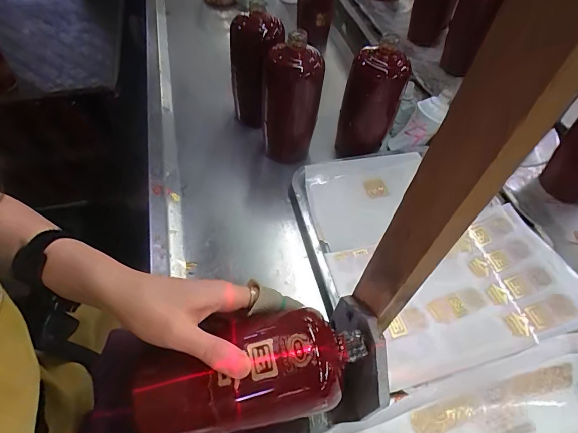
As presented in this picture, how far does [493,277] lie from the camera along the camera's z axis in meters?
0.462

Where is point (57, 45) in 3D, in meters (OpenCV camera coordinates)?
(-0.680, -0.503, 1.068)

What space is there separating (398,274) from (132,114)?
0.953 meters

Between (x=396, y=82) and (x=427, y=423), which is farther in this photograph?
(x=396, y=82)

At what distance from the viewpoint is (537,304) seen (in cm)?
43.2

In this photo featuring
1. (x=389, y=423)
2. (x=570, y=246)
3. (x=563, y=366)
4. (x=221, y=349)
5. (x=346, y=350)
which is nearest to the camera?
(x=221, y=349)

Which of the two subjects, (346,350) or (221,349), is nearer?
(221,349)

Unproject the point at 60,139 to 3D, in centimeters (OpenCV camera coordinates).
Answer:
(-63.8, -21.5, 101.5)

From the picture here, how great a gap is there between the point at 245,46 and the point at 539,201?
492 millimetres

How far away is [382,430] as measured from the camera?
35.2cm

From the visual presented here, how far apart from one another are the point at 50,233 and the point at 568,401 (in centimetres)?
54.7

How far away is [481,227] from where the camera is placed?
502 mm

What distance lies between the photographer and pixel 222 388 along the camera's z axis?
11.03 inches

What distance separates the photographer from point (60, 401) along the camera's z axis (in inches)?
14.91

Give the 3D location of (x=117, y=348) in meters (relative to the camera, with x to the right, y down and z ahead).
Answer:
(-0.163, 0.127, 0.347)

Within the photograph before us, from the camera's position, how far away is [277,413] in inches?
11.12

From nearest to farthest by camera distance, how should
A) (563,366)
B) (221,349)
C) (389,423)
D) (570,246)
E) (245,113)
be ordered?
(221,349)
(389,423)
(563,366)
(570,246)
(245,113)

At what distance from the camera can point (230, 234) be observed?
1.622 ft

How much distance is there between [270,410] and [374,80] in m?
0.444

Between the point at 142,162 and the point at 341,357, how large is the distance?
89.6 centimetres

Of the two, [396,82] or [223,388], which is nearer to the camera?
[223,388]

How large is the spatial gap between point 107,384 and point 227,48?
0.669 meters

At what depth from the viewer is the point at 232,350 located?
0.272 metres
